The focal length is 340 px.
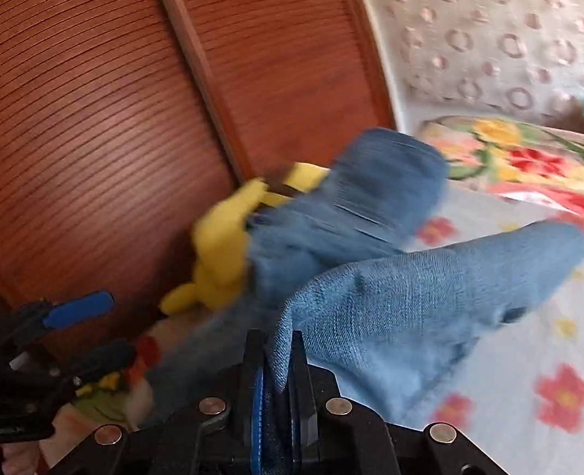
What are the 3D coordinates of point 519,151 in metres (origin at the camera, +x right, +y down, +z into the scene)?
(0.820, -0.318, 1.018)

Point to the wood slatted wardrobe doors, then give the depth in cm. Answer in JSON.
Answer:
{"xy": [84, 99], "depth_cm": 62.3}

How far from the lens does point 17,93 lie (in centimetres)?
51.2

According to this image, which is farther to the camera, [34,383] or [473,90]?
[473,90]

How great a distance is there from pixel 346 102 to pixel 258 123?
0.408 meters

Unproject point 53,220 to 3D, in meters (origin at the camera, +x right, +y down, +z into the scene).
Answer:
(-0.525, -0.045, 0.632)

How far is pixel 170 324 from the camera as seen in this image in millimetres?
735

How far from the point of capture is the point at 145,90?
2.339ft

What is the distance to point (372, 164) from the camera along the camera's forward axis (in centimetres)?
42.2

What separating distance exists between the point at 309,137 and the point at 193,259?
1.744 feet

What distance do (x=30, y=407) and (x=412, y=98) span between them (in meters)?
2.477

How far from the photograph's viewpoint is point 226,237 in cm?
69.9

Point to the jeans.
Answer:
(413, 296)

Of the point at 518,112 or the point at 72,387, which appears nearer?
the point at 72,387

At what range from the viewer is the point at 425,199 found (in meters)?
0.386

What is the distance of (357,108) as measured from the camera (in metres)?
1.219

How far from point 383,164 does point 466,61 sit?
187.2cm

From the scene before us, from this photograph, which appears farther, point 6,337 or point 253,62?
point 253,62

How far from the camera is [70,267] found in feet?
2.218
